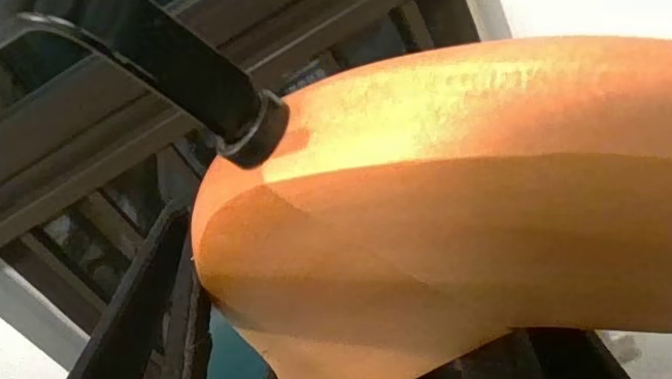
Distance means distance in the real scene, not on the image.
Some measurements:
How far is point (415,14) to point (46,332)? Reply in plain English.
Straight line: 74.1 cm.
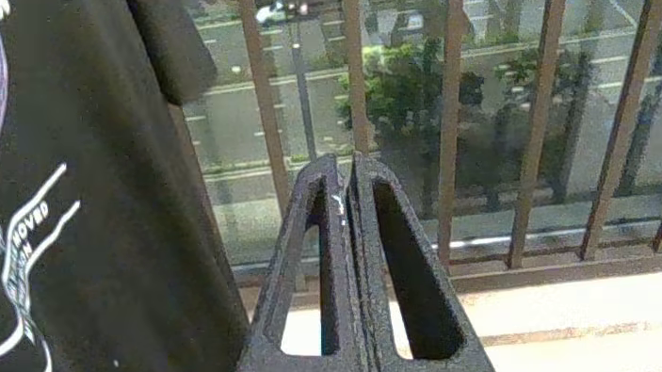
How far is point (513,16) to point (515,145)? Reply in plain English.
Straight line: 24.6 cm.
